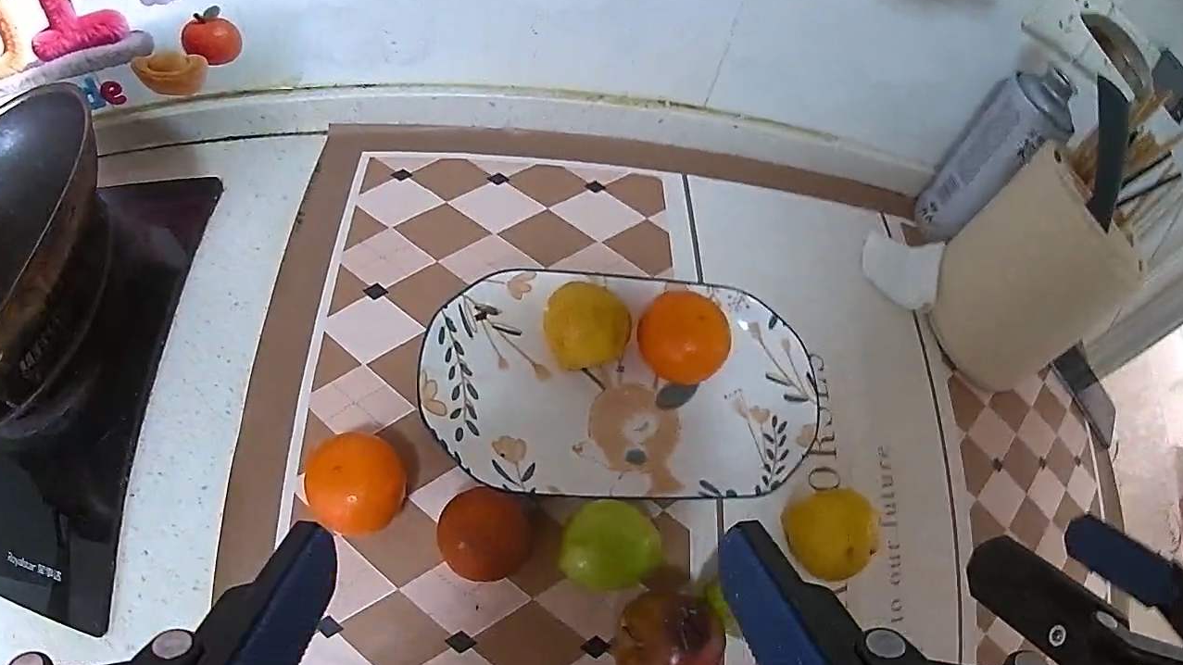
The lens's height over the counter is 36 cm.
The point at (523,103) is 4 cm above the counter.
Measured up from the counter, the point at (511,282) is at 2 cm.
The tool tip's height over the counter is 23 cm.
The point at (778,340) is 2 cm above the counter.
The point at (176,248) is 0 cm above the counter.
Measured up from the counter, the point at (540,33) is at 10 cm.
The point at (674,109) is 4 cm above the counter.
